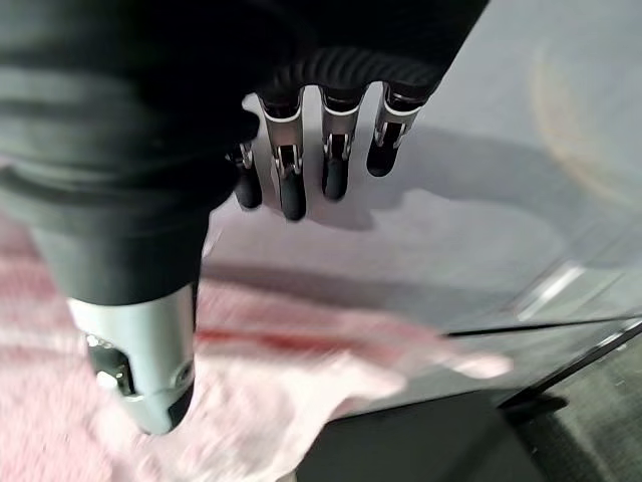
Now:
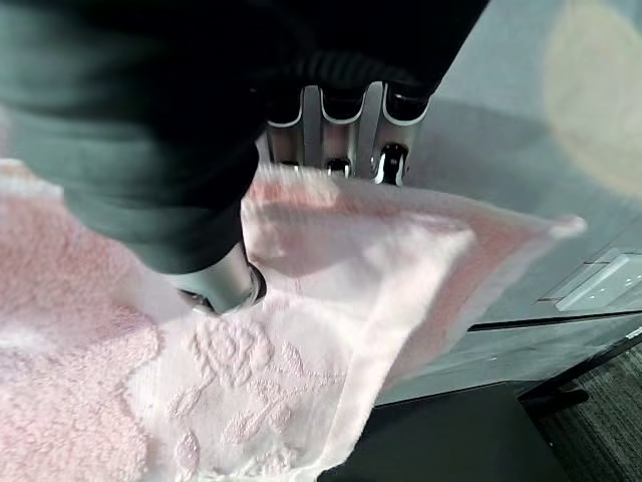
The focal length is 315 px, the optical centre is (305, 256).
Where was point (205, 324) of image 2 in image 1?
hidden
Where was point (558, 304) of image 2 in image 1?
[522, 313]
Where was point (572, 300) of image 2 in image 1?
[535, 310]
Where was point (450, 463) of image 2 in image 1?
[428, 472]
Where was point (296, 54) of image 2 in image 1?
on the gripper
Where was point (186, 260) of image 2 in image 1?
on the gripper
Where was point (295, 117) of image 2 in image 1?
on the gripper
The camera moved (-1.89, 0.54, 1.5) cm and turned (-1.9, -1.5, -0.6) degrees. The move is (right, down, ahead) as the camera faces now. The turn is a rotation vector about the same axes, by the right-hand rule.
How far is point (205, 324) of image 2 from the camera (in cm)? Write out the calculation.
Match in image 1: hidden, so can't triangulate
Estimated depth ≈ 16.5 cm
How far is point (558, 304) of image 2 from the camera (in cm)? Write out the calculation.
Match in image 1: (522, 313)
Lens distortion: small
Without the rotation = (522, 313) rotated by (1.9, 1.5, 0.6) degrees = (533, 306)
Shift in x = 533 - 558 = -25 px
Pixels from centre = 533 - 305 = 228 px
Depth = (focal length * move right - pixels from centre * move ahead) / shift = (315 * (-1.89) - 228 * 1.5) / (-25) = (-595.35 - 342) / (-25) = -937.35 / (-25) = 37.5 cm
